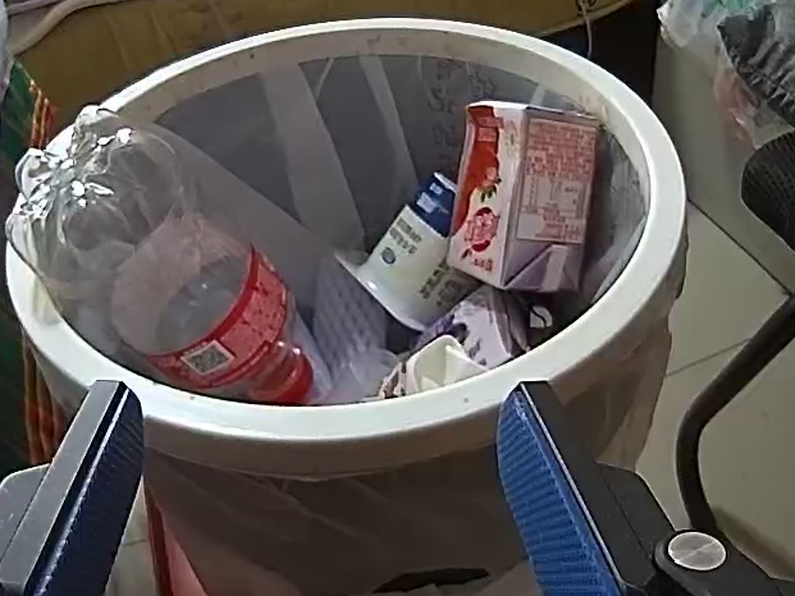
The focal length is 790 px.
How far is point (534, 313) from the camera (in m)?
0.303
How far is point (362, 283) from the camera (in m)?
0.356
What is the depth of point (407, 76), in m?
0.369
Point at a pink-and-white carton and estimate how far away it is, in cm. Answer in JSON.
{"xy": [526, 161], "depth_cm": 28.5}
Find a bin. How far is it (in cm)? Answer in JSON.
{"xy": [334, 531], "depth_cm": 21.2}
